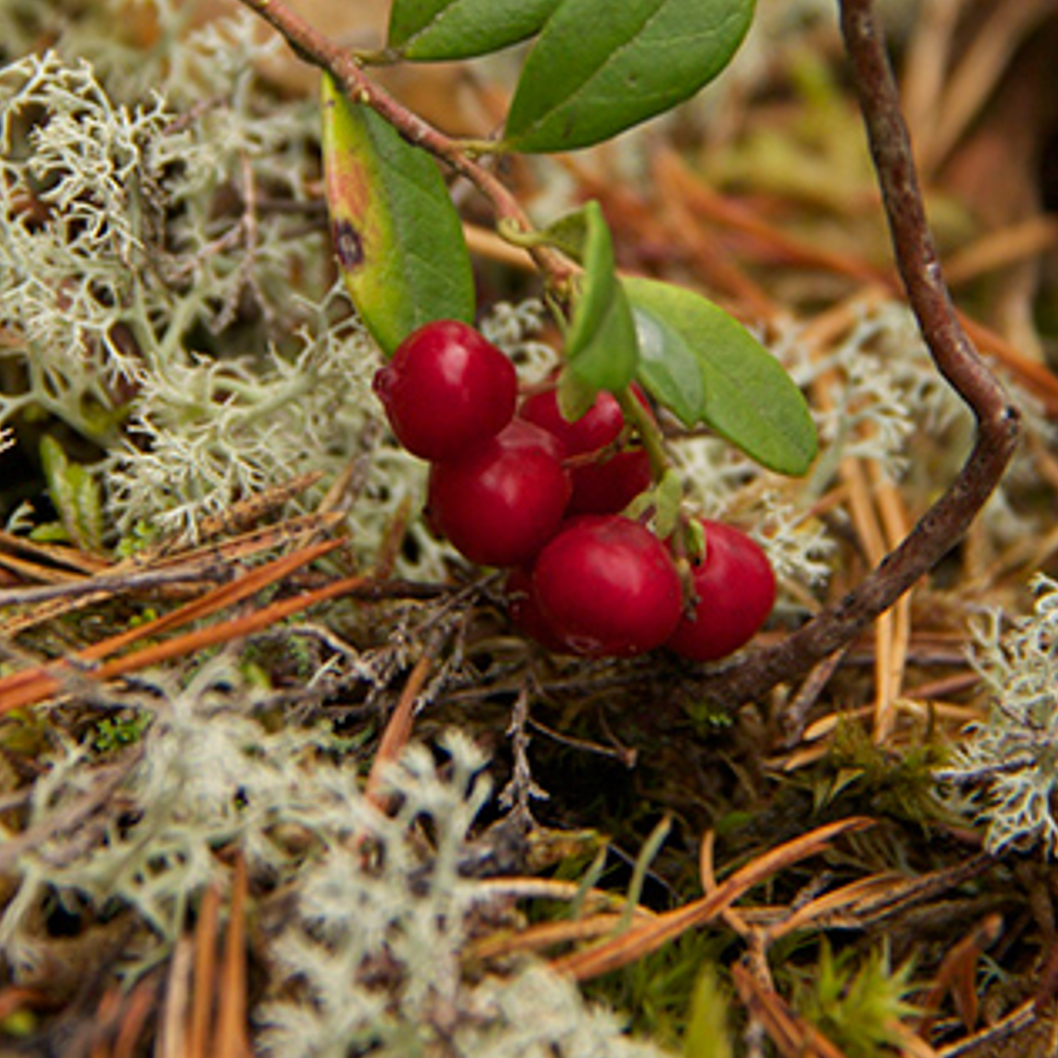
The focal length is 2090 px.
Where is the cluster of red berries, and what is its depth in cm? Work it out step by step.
Location: (564, 507)
Edge pixels: (390, 359), (731, 651)
Apparent span = sqrt((731 - 390)^2 + (651 - 359)^2) = 449 px
True span ≈ 2.6 cm
Depth = focal length * true span / apparent span = 2090 * 2.6 / 449 = 12.1 cm
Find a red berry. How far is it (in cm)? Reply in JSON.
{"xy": [500, 497], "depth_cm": 11.9}
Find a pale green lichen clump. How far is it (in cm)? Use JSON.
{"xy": [353, 932], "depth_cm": 10.9}
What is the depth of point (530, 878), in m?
0.12
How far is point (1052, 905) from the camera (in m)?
0.13
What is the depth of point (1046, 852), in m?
0.13
